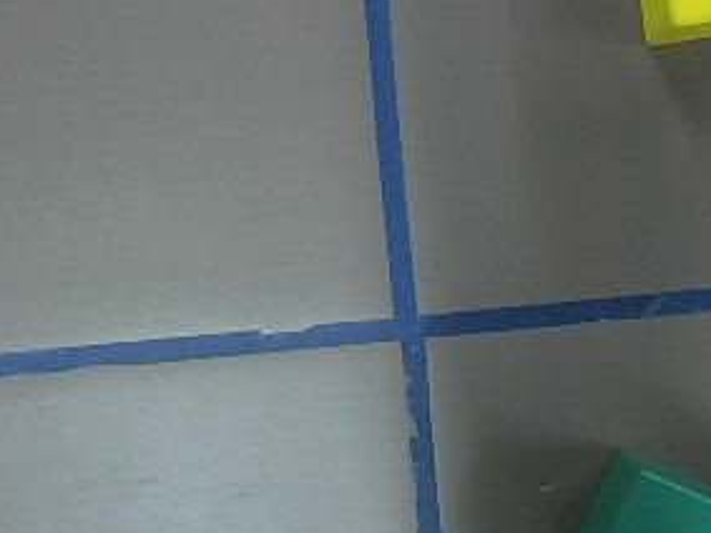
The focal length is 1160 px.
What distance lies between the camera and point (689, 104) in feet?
1.59

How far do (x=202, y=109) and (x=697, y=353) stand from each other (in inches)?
9.12

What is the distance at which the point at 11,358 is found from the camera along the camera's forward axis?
1.632 feet

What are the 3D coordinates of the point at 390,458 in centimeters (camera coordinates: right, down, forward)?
(1.5, 8.2, 49.4)

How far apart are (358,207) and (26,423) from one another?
16.9 cm

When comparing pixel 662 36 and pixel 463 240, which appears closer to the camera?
pixel 662 36

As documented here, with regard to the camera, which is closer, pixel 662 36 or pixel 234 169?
pixel 662 36

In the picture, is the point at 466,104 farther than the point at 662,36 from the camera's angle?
Yes

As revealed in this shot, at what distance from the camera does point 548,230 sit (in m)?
0.49

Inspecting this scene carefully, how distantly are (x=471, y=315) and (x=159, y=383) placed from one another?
13.5cm

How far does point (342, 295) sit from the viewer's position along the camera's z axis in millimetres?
492

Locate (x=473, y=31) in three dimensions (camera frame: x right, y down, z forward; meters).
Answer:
(0.049, -0.097, 0.486)

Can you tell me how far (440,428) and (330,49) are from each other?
16.6cm

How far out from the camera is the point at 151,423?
1.629ft

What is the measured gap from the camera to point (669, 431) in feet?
1.60

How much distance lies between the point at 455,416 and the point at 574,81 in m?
0.15

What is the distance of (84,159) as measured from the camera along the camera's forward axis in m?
0.49

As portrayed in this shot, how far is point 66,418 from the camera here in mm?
498

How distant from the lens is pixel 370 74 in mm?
488

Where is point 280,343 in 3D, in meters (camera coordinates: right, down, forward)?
(-0.032, 0.033, 0.493)

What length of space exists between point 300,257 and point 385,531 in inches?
4.84
